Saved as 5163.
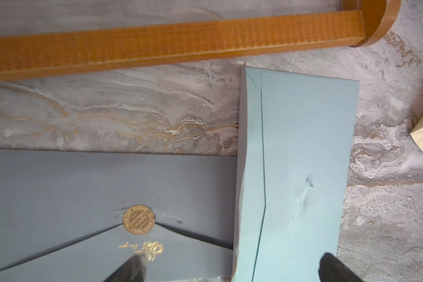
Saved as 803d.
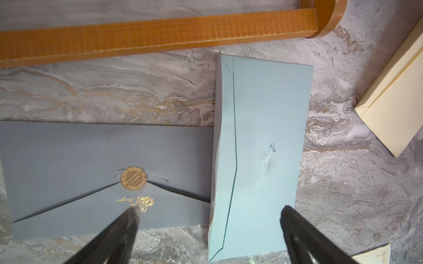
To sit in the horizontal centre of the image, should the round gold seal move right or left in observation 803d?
right

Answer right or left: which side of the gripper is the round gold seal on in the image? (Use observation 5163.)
left

